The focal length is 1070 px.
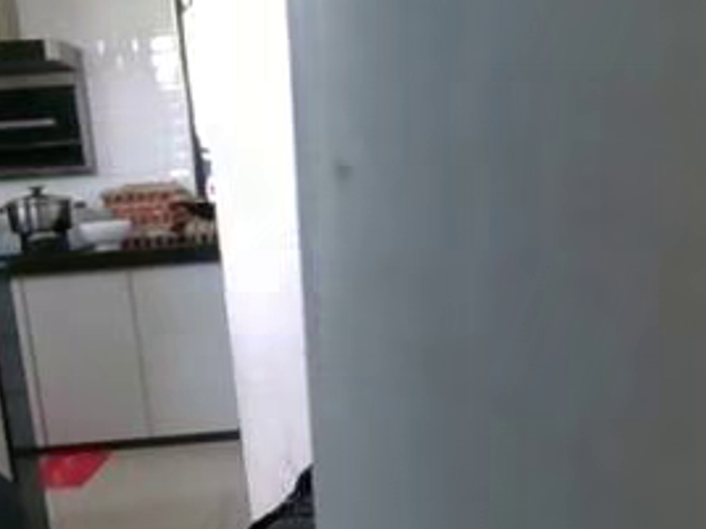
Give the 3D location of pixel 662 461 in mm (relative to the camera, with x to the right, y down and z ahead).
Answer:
(15, 10, 50)

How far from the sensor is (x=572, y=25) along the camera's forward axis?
0.049 m

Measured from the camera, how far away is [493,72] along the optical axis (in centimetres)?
5.1

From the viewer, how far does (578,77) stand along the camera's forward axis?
49mm

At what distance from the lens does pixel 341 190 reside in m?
0.057

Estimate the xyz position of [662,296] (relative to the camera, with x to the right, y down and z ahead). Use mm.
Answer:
(15, 1, 49)

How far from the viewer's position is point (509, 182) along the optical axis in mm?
51

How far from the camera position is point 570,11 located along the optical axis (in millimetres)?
49

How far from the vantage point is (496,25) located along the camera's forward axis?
0.050 m

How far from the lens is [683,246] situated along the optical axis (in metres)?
0.049

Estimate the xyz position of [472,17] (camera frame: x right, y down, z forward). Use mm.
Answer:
(6, -11, 51)

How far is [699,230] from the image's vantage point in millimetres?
48
